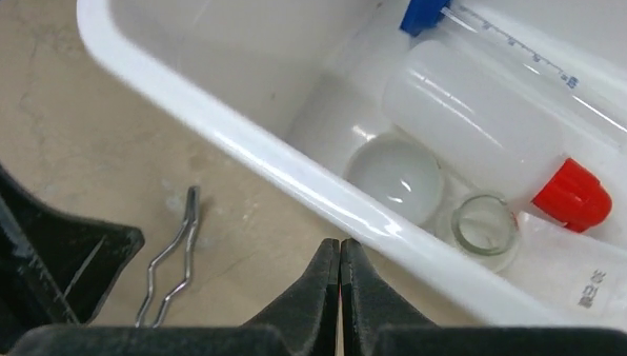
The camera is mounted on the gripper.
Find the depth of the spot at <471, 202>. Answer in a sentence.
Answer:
The picture puts the spot at <471, 202> at a depth of 28.1 centimetres.
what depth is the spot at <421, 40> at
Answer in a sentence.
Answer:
From the lens, the spot at <421, 40> is about 33.9 centimetres away.
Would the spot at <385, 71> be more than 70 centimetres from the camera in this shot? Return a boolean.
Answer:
false
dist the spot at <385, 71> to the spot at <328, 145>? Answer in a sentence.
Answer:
The Euclidean distance from the spot at <385, 71> to the spot at <328, 145> measures 7.2 centimetres.
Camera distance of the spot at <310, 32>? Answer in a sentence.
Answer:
The spot at <310, 32> is at a depth of 31.4 centimetres.
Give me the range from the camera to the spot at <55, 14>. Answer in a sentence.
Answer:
The spot at <55, 14> appears at a camera distance of 44.0 centimetres.
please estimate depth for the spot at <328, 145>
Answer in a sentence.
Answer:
In camera coordinates, the spot at <328, 145> has a depth of 33.8 centimetres.
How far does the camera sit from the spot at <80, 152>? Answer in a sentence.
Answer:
From the lens, the spot at <80, 152> is about 38.7 centimetres away.
